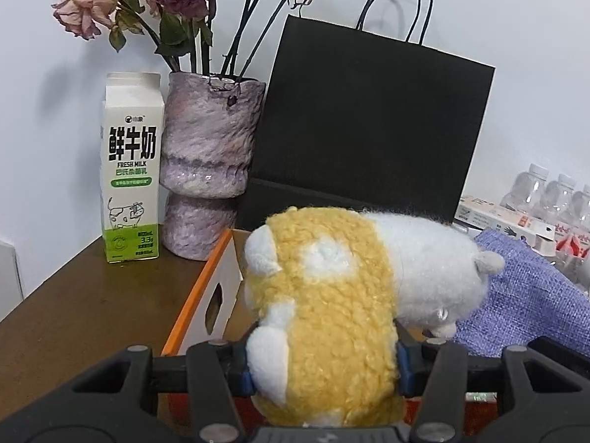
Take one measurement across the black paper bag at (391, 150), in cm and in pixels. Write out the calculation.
Actual size ≈ 25.2 cm
Edge pixels: (260, 119), (468, 169)
Apparent size = √((468 − 260)² + (169 − 119)²) = 214 px
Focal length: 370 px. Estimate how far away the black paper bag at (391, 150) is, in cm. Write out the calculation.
Depth = focal length × actual size / apparent size = 370 × 25.2 / 214 = 43.6 cm
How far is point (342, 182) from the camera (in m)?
0.436
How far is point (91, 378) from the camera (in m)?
0.074
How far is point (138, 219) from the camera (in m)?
0.420
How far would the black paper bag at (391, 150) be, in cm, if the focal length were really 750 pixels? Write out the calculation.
Depth = focal length × actual size / apparent size = 750 × 25.2 / 214 = 88.3 cm
